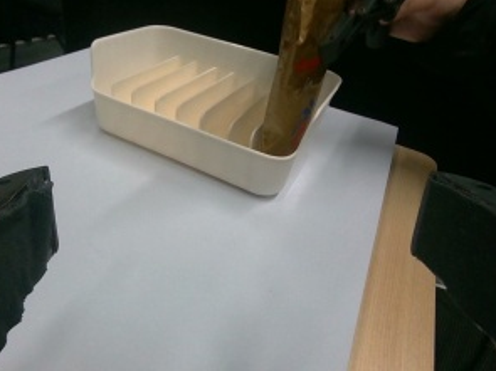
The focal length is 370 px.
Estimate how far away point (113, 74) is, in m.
0.41
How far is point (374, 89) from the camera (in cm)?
74.2
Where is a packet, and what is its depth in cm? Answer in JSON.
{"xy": [288, 89], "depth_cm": 30.5}
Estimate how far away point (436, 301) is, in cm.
29.1
